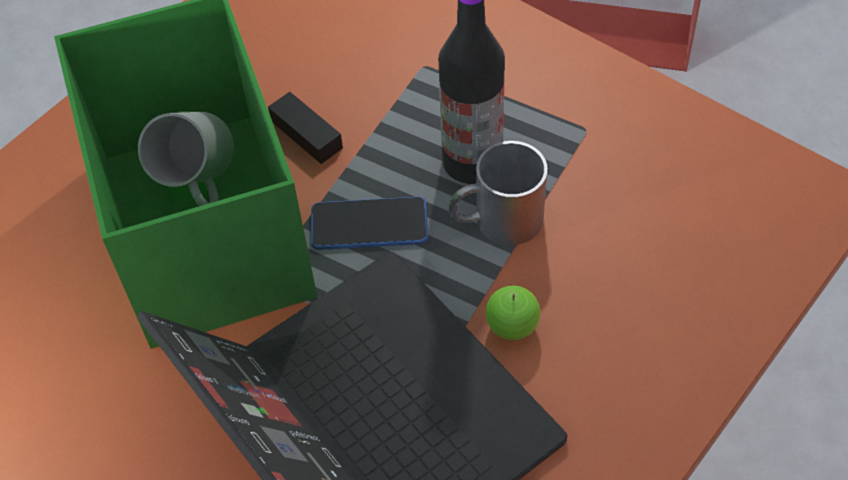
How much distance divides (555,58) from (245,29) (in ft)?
1.405

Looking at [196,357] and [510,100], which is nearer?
[196,357]

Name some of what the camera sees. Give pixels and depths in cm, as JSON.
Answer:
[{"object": "phone", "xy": [369, 223], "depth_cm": 149.6}, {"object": "laptop", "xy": [366, 389], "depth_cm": 136.2}]

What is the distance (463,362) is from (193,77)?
1.606ft

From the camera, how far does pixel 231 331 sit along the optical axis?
4.685 feet

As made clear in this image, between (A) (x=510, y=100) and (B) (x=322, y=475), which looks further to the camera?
(A) (x=510, y=100)

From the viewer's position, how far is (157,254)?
1285 millimetres

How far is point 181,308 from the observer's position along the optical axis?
137.5cm

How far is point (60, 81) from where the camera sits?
2.766 meters

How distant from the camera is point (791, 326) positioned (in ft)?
4.604

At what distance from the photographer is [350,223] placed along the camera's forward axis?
149.8 cm

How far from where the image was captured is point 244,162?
5.134 feet

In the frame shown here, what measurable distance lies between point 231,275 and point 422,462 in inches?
11.48

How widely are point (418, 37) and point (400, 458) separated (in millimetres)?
630

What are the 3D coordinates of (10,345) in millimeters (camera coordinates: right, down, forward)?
(-478, 122, 1429)

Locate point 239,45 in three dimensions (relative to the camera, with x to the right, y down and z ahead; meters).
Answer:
(-0.207, -0.218, 1.384)

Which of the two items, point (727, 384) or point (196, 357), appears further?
point (727, 384)

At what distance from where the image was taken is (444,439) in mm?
1325
